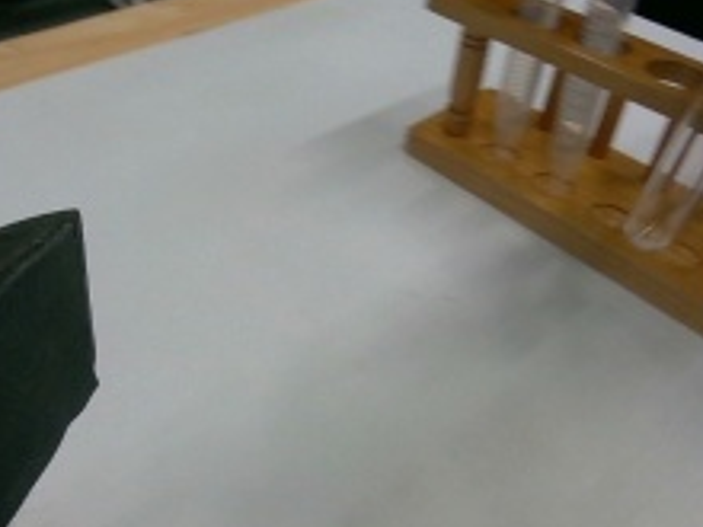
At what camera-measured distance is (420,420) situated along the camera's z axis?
238 millimetres

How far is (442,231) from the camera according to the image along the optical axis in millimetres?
308

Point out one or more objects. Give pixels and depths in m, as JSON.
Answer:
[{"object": "wooden rack", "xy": [611, 225], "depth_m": 0.297}]

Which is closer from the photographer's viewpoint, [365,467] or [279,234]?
[365,467]

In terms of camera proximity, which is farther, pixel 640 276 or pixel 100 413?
pixel 640 276

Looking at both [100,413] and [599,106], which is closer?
[100,413]

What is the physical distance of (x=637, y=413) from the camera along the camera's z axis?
0.807ft

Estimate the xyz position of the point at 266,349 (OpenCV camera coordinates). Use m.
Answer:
(-0.031, 0.031, 0.255)

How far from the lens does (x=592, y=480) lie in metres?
0.23

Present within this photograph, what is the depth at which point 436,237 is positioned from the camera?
30.5 cm

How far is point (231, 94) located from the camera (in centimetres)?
38.0

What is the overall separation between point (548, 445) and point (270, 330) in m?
0.10

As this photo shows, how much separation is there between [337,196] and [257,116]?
0.252 feet

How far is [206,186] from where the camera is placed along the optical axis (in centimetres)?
32.0

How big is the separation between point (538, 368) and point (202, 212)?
0.509ft

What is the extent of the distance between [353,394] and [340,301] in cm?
4.3

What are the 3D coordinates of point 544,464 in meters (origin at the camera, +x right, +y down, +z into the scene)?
(0.062, 0.065, 0.229)

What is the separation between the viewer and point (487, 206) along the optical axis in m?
0.32
